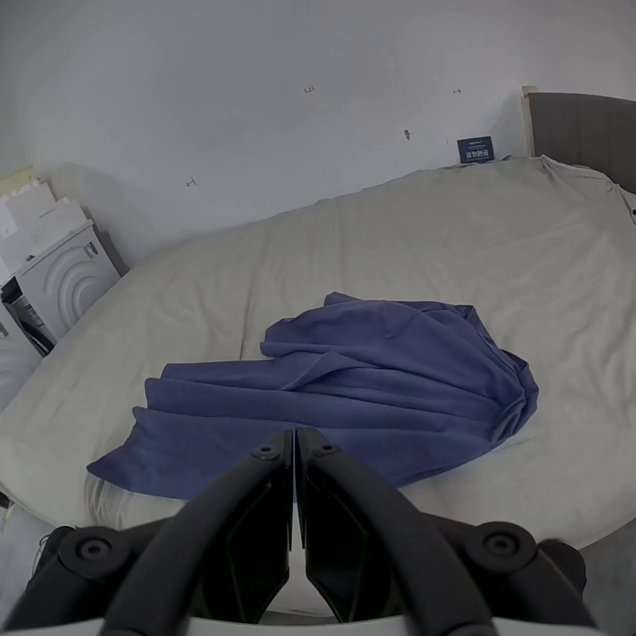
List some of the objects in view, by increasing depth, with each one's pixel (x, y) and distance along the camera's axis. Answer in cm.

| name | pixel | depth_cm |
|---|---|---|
| blue cloth | [414, 391] | 28.6 |
| dark blue box | [479, 149] | 96.5 |
| white washing machine | [61, 283] | 99.4 |

